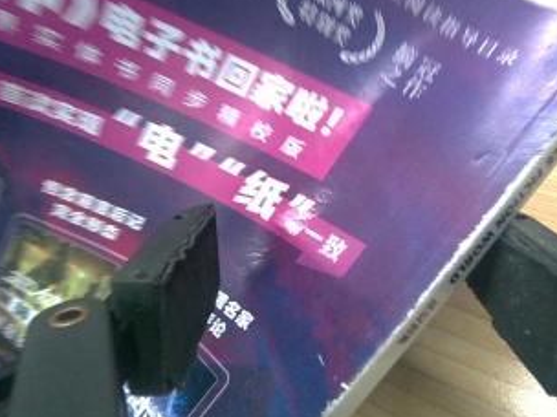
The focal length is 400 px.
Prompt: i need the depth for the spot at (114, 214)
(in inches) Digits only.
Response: 5.0

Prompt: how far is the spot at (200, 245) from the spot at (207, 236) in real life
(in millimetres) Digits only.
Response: 4

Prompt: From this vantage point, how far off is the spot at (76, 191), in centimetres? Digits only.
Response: 12.7

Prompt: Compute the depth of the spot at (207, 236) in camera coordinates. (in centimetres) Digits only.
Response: 8.1

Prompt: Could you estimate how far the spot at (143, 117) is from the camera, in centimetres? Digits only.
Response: 11.7

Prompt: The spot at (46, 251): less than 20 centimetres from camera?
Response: yes

